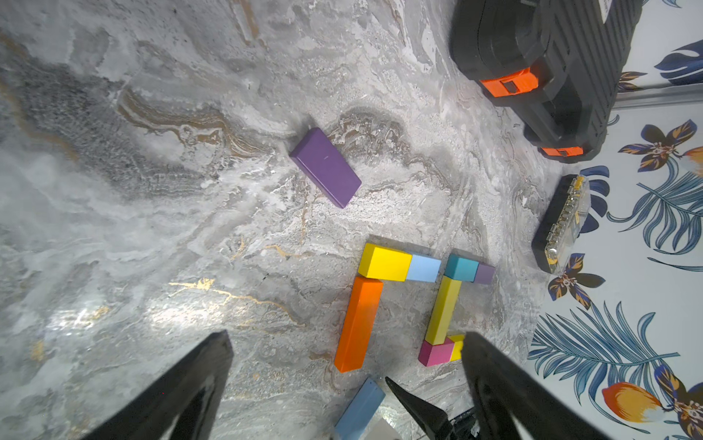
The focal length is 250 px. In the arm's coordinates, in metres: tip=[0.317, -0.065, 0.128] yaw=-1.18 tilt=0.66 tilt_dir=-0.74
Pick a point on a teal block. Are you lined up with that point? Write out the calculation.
Teal block: pixel (462, 268)
Where the gripper would land if lowered vertically: (258, 252)
Offset right in the picture ≈ 0.269 m
Offset up in the picture ≈ -0.077 m
Picture right, in the arm's axes = (cos(yaw), sin(yaw)) = (cos(-1.18), sin(-1.18)) = (0.381, -0.925)
Picture up, in the arm's axes = (-sin(yaw), cos(yaw)) = (0.925, 0.381)
Move = offset right × picture right + offset up × picture up = 0.269 × (0.381, -0.925) + (-0.077) × (0.925, 0.381) = (0.031, -0.278) m
Target = tip + move = (0.317, -0.065) + (0.031, -0.278) = (0.348, -0.343) m
Length of the move = √(0.031² + (-0.278)²) = 0.280 m
Lined up (within 0.02 m)? 0.280 ≥ 0.02, so no
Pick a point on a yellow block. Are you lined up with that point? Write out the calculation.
Yellow block: pixel (384, 263)
Where the gripper would land if lowered vertically: (258, 252)
Offset right in the picture ≈ 0.119 m
Offset up in the picture ≈ -0.033 m
Picture right, in the arm's axes = (cos(yaw), sin(yaw)) = (cos(-1.18), sin(-1.18)) = (0.381, -0.925)
Picture up, in the arm's axes = (-sin(yaw), cos(yaw)) = (0.925, 0.381)
Move = offset right × picture right + offset up × picture up = 0.119 × (0.381, -0.925) + (-0.033) × (0.925, 0.381) = (0.015, -0.123) m
Target = tip + move = (0.317, -0.065) + (0.015, -0.123) = (0.332, -0.188) m
Length of the move = √(0.015² + (-0.123)²) = 0.124 m
Lined up (within 0.02 m)? 0.124 ≥ 0.02, so no
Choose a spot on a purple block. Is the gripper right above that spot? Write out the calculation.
Purple block: pixel (323, 164)
Where the gripper would land if lowered vertically: (258, 252)
Offset right in the picture ≈ 0.050 m
Offset up in the picture ≈ 0.063 m
Picture right, in the arm's axes = (cos(yaw), sin(yaw)) = (cos(-1.18), sin(-1.18)) = (0.381, -0.925)
Picture up, in the arm's axes = (-sin(yaw), cos(yaw)) = (0.925, 0.381)
Move = offset right × picture right + offset up × picture up = 0.050 × (0.381, -0.925) + 0.063 × (0.925, 0.381) = (0.077, -0.022) m
Target = tip + move = (0.317, -0.065) + (0.077, -0.022) = (0.394, -0.087) m
Length of the move = √(0.077² + (-0.022)²) = 0.080 m
Lined up (within 0.02 m)? 0.080 ≥ 0.02, so no
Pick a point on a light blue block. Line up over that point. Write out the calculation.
Light blue block: pixel (367, 400)
Where the gripper would land if lowered vertically: (258, 252)
Offset right in the picture ≈ 0.106 m
Offset up in the picture ≈ -0.190 m
Picture right, in the arm's axes = (cos(yaw), sin(yaw)) = (cos(-1.18), sin(-1.18)) = (0.381, -0.925)
Picture up, in the arm's axes = (-sin(yaw), cos(yaw)) = (0.925, 0.381)
Move = offset right × picture right + offset up × picture up = 0.106 × (0.381, -0.925) + (-0.190) × (0.925, 0.381) = (-0.135, -0.170) m
Target = tip + move = (0.317, -0.065) + (-0.135, -0.170) = (0.182, -0.235) m
Length of the move = √((-0.135)² + (-0.170)²) = 0.217 m
Lined up already (within 0.02 m)? 0.217 ≥ 0.02, so no
